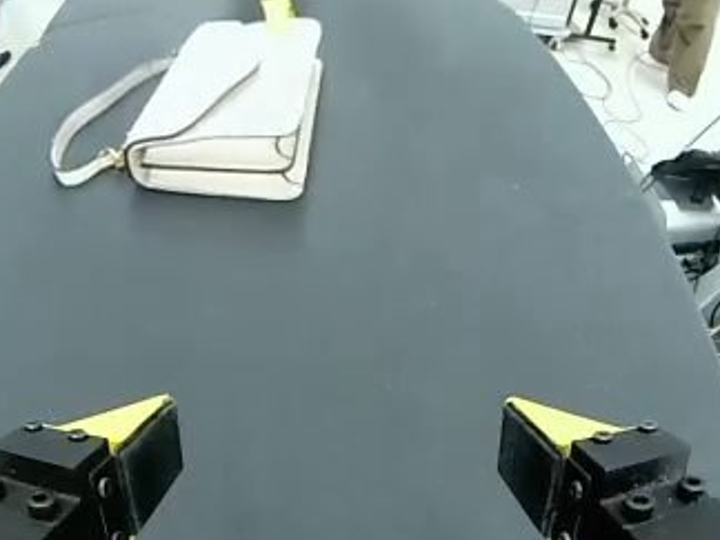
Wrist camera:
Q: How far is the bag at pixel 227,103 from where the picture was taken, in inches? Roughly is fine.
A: Roughly 13in from the viewpoint.
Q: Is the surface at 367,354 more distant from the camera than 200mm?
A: yes
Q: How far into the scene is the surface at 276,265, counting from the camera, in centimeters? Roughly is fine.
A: I'd estimate 32cm.
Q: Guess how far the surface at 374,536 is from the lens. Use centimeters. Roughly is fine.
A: The surface at 374,536 sits about 23cm away.
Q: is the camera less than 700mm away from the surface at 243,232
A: yes
